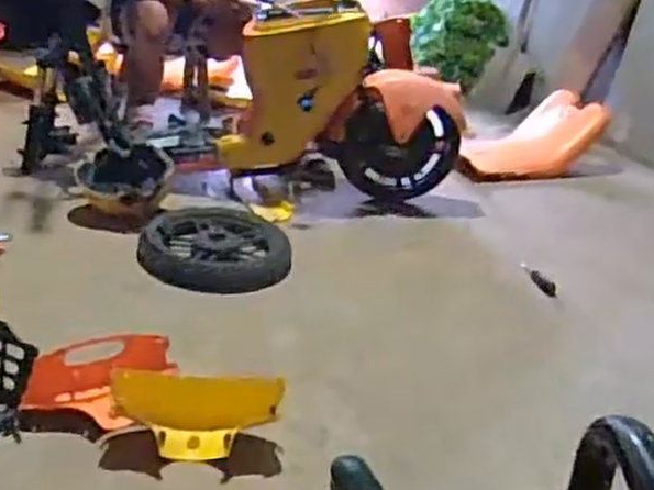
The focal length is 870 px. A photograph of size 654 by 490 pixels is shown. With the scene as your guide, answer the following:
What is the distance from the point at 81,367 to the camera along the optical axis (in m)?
1.572

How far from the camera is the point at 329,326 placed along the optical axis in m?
2.298

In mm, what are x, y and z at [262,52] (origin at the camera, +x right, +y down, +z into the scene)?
(-182, -542, 2429)

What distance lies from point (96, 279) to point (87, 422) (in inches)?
32.96

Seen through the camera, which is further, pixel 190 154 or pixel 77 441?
pixel 190 154

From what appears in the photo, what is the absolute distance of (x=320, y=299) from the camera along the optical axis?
2.329 metres

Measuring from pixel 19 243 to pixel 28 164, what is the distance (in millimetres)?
389

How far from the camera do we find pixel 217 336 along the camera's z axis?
227.1cm

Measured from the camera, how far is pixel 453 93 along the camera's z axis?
256.6 centimetres

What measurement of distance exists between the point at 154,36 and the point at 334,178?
0.705 m

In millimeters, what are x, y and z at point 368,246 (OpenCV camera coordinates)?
(116, 5, 2419)

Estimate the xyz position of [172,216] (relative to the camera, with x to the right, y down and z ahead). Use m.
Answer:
(-0.399, -0.072, 2.221)

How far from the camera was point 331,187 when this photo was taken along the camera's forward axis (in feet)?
8.790

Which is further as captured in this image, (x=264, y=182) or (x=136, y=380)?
(x=264, y=182)

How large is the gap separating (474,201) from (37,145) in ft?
4.252

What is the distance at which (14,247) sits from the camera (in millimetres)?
2217

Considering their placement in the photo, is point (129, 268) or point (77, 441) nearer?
point (77, 441)

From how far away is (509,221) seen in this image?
2.478m

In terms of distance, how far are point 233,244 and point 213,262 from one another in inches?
3.29

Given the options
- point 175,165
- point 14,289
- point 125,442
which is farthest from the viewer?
point 175,165

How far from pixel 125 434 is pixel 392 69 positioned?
1.429m

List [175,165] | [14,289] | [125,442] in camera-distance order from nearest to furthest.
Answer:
[125,442]
[14,289]
[175,165]

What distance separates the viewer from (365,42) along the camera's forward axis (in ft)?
7.907
